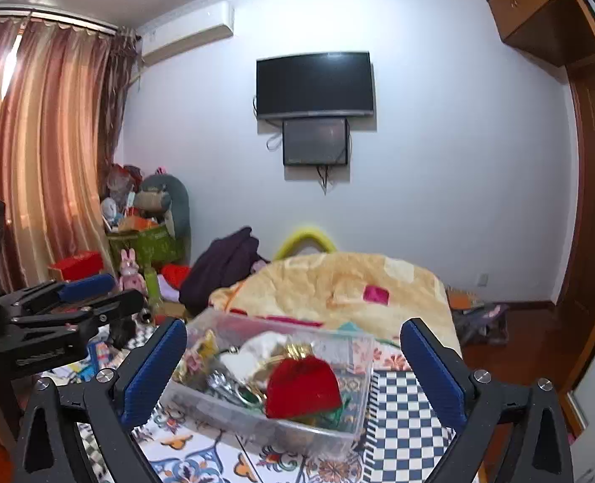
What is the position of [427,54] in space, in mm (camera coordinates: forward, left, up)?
(1207, -854, 1228)

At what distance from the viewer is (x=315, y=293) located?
33.22 inches

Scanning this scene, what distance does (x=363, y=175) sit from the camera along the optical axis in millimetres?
1533

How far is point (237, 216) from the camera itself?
1.784 metres

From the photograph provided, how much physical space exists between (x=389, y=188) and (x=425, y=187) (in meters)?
0.237

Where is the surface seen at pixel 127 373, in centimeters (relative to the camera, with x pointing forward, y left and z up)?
(6.6, 5.8, -4.5)

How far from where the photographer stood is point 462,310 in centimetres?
122.8

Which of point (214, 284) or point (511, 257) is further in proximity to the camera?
point (511, 257)

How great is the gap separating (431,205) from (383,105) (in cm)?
68.8

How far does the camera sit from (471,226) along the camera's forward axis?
4.724 ft

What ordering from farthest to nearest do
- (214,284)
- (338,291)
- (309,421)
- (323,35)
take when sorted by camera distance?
(323,35)
(214,284)
(338,291)
(309,421)

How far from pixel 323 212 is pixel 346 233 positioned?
19.7cm

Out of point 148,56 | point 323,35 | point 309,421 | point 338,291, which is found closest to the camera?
point 309,421

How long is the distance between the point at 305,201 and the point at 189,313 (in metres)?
1.003

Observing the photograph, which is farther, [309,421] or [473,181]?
[473,181]

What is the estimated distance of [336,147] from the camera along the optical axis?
1.454m

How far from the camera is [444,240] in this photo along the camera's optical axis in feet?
4.949

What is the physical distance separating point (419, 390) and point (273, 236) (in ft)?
5.027

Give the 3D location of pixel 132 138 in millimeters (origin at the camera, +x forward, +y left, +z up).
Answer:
(1807, 1430, 913)

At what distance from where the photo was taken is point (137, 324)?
2.825 feet

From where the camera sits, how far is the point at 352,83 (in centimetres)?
132.8

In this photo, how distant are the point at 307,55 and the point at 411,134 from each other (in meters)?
0.809

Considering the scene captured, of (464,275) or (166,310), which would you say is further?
(464,275)
